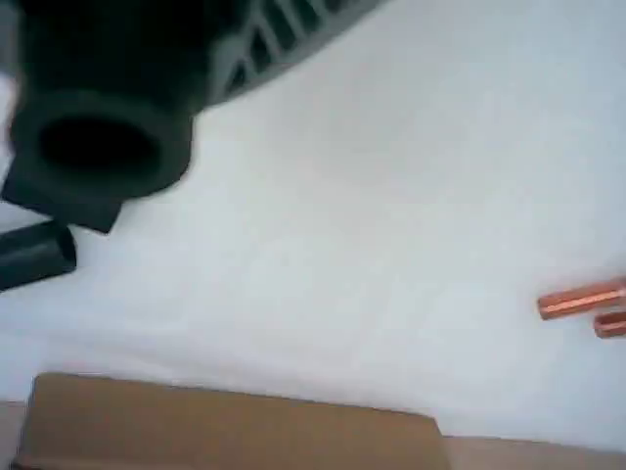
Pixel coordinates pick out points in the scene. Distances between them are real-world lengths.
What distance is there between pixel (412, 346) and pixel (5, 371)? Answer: Best guess: 236 millimeters.
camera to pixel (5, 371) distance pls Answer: That's 253 millimeters.
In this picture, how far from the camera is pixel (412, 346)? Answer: Its depth is about 261 millimeters.
